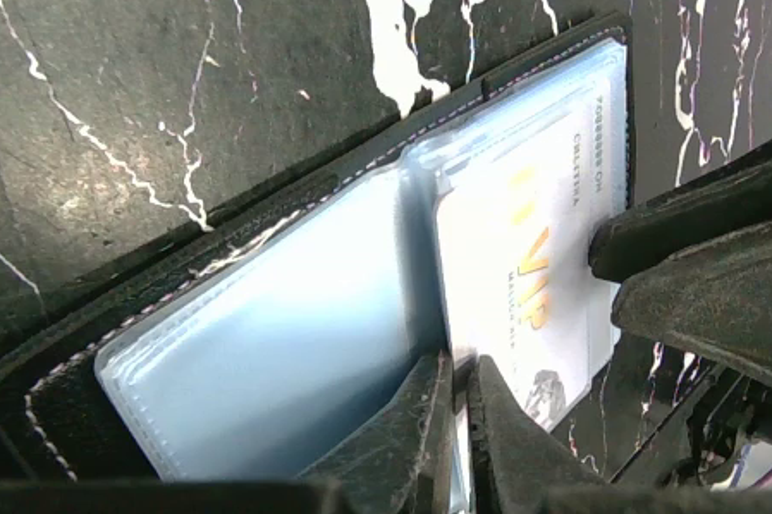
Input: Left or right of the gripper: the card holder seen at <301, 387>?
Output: left
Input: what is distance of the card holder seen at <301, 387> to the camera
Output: 11.9 centimeters
